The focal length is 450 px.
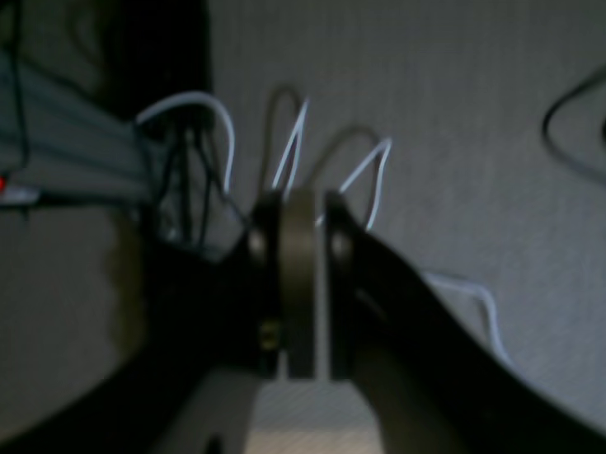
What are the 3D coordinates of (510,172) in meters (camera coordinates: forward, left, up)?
(0.549, -0.254, 0.066)

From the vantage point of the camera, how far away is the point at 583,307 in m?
0.556

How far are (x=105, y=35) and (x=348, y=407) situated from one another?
0.527 meters

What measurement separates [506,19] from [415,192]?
0.749ft

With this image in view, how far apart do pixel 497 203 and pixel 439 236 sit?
3.26 inches

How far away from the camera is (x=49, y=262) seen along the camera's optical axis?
567 mm

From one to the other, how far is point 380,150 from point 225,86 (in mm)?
193

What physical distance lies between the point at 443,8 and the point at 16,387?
696 mm

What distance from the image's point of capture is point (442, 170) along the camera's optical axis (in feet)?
1.787

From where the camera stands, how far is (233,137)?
532mm

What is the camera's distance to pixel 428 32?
0.536m

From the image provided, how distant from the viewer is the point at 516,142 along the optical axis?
0.547 metres

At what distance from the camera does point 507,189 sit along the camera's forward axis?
54.9 centimetres

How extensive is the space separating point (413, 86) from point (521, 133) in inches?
5.69

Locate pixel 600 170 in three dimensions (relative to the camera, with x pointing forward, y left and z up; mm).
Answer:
(555, -371, 70)

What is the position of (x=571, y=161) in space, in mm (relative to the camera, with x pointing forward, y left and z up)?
(553, -333, 80)

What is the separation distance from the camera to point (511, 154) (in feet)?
1.796

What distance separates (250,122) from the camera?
53.2 cm
